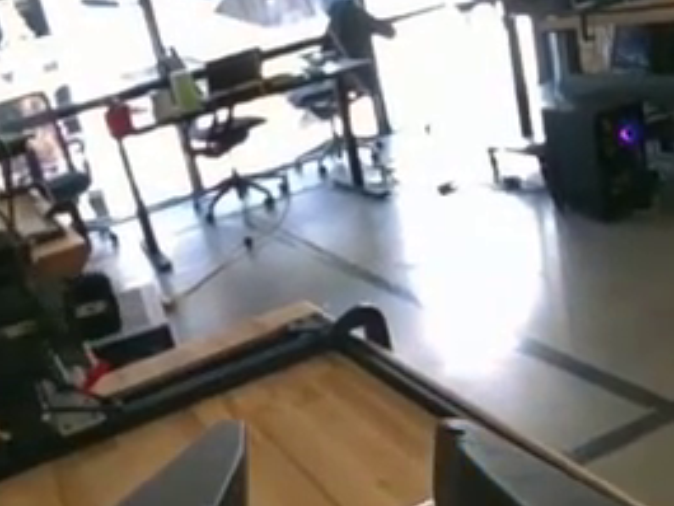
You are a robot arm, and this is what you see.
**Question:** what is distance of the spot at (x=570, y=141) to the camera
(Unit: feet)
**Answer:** 12.6

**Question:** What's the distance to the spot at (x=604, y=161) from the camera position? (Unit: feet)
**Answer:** 12.1

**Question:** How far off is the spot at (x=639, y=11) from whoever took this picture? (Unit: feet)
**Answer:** 11.7

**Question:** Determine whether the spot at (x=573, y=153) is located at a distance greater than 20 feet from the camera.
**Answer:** No

